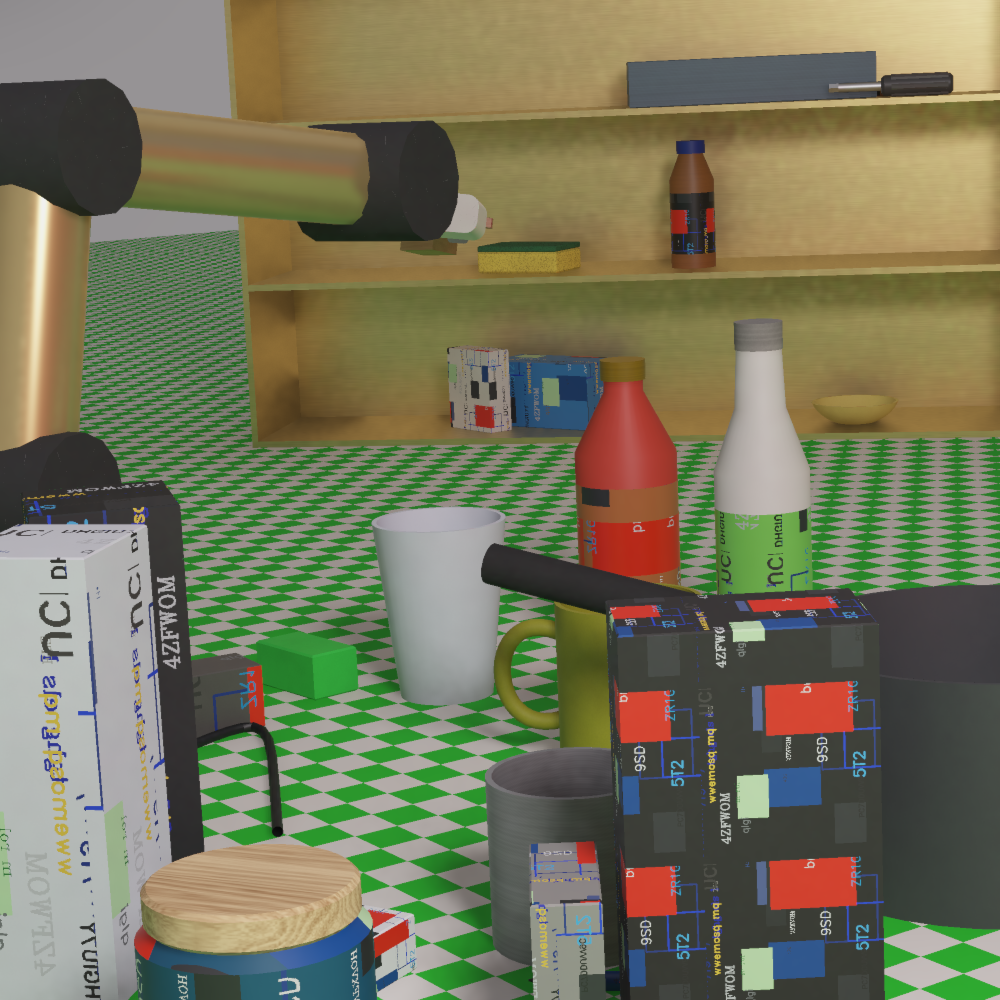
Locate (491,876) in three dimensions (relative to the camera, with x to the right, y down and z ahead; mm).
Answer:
(-4, 170, 1060)

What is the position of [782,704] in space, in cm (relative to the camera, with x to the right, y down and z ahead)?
(10.8, 7.8, 89.5)

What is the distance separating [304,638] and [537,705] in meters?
0.174

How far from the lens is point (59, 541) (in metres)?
1.015

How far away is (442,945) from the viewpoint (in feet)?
3.516

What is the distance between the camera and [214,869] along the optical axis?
87.5cm

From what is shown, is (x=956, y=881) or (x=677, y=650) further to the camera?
(x=956, y=881)

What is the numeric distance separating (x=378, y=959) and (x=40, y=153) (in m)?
0.639

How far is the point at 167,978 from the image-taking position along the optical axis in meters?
0.835

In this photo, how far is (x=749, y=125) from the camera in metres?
2.548

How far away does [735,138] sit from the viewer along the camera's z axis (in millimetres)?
2553

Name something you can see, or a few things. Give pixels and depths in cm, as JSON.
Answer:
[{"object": "cup", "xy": [440, 600], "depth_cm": 145.6}, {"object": "jar", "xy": [255, 927], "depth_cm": 82.5}]

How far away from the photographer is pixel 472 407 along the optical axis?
2539 mm

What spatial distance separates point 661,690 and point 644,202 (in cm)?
174.1

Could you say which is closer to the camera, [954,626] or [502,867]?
[502,867]

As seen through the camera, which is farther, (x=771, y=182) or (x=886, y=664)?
(x=771, y=182)

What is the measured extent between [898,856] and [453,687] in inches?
17.97

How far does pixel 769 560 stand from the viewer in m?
1.448
